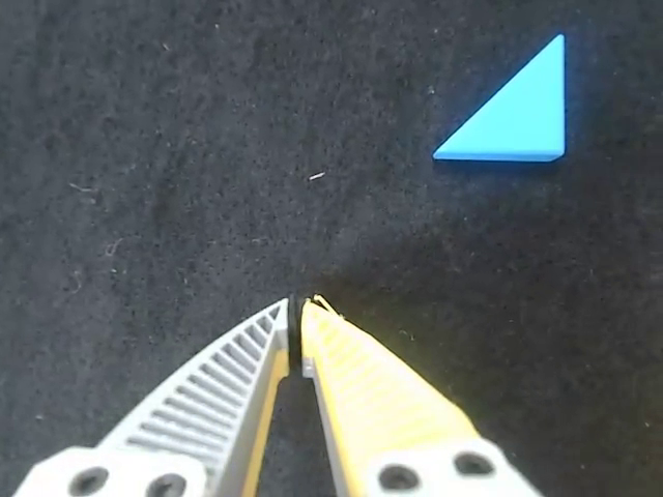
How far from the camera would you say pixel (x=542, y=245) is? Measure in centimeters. roughly 13.5cm
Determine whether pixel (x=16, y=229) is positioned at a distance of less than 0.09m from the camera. no
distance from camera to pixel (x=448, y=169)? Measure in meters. roughly 0.134m
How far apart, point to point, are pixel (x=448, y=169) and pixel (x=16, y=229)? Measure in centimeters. roughly 12.4cm
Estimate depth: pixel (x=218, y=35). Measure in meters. roughly 0.134m
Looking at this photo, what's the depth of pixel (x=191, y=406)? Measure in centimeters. roughly 8.8cm
